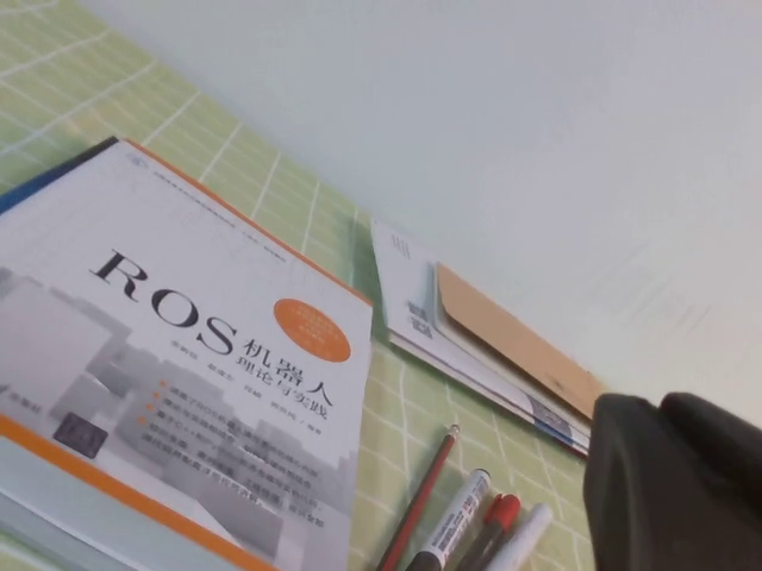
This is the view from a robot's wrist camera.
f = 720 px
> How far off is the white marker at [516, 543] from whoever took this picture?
Depth: 41.4 cm.
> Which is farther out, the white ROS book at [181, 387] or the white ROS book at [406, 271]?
The white ROS book at [406, 271], by depth.
